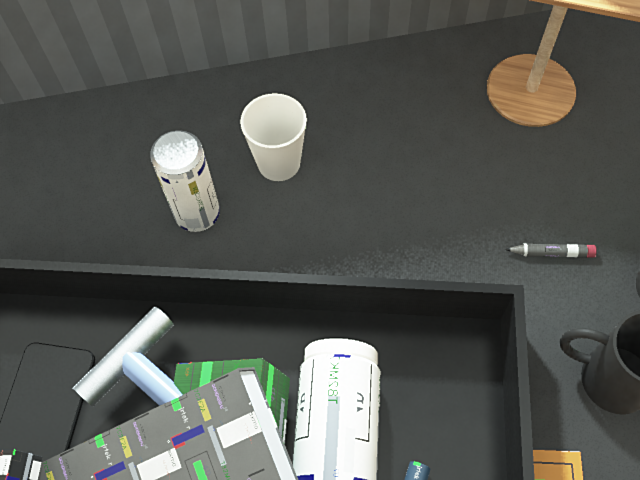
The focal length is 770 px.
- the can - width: 5 cm
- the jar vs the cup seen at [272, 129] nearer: the jar
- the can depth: 78 cm
